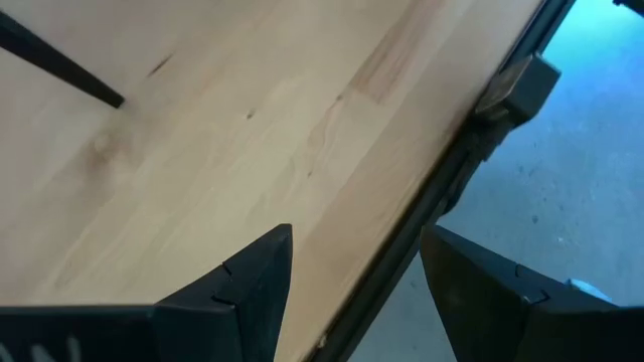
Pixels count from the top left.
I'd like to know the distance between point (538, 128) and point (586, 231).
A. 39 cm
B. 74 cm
A
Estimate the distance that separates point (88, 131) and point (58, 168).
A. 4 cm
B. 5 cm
A
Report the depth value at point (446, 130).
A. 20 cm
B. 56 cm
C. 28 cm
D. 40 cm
C
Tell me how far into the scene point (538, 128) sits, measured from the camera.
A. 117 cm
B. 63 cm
A
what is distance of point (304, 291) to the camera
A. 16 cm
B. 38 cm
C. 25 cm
C
